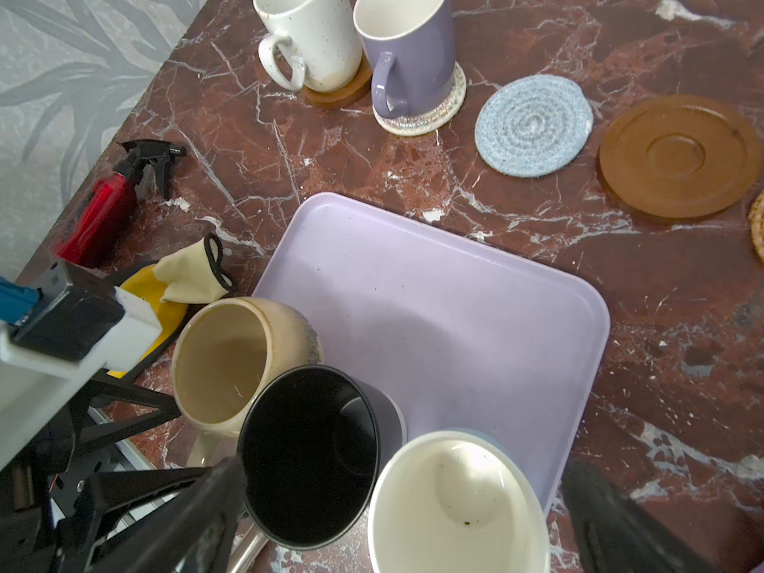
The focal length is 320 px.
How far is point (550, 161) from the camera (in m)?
0.294
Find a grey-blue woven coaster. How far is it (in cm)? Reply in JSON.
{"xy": [533, 128], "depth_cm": 30.8}
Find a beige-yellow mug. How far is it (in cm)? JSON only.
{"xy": [246, 339], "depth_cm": 27.0}
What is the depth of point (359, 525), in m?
0.259
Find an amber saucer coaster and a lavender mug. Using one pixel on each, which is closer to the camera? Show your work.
Amber saucer coaster: at (679, 153), depth ≈ 26.5 cm
Lavender mug: at (418, 90), depth ≈ 31.8 cm
Comparison: 26.5 < 31.8
Closer to the camera: amber saucer coaster
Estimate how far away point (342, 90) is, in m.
0.385
